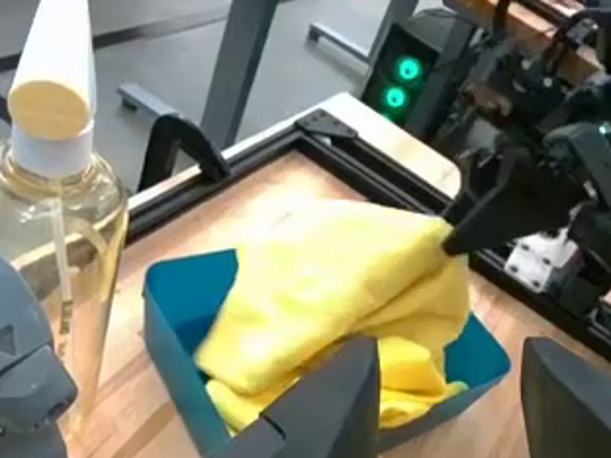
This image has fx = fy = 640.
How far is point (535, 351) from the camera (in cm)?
10.0
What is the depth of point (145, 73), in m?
2.33
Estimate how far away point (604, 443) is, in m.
0.07
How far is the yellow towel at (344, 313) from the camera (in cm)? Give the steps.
True size ≈ 18.6 cm
Edge pixels: (217, 315), (466, 312)
Size in the image = √((466 − 217)² + (315 − 312)²) = 249 px
Depth = focal length × true size / size in the image = 640 × 18.6 / 249 = 47.8 cm
